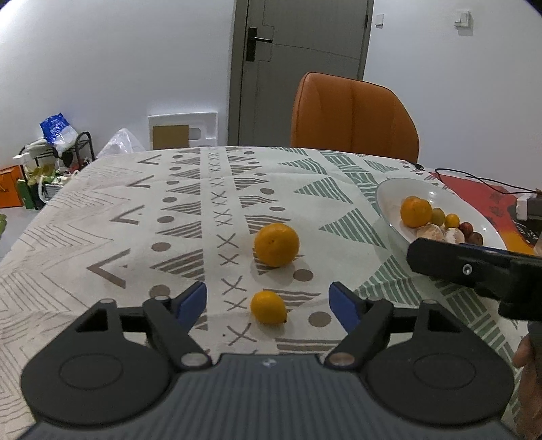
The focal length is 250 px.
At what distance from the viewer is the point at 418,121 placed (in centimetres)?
103.4

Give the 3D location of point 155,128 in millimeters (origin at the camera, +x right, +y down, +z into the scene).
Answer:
(-722, -627, 1409)

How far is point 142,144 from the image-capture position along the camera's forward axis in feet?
4.864

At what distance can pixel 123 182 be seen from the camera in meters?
0.324

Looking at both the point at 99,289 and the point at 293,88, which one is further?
the point at 293,88

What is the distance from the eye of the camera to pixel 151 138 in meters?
1.438

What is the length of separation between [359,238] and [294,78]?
149.5 cm

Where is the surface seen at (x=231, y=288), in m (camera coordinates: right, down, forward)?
(-0.031, 0.052, 0.203)

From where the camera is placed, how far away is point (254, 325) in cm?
17.8

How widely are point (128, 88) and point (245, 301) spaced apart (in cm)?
166.9

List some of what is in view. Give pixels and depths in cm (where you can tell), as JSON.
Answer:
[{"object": "black cable", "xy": [481, 179]}, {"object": "plate", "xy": [389, 200], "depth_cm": 30.1}, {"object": "red mat", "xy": [481, 196], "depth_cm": 45.5}, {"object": "orange chair", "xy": [352, 114], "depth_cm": 71.1}, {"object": "larger orange", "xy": [276, 244], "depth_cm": 21.1}, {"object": "small orange", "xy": [269, 307], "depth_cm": 17.3}]

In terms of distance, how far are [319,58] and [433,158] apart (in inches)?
37.76

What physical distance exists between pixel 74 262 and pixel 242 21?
1579 mm

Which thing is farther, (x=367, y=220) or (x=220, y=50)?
(x=220, y=50)

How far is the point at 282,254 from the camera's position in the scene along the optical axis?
0.700 feet

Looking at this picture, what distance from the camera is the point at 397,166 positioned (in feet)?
1.561

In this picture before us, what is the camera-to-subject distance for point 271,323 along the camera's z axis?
17.5 centimetres
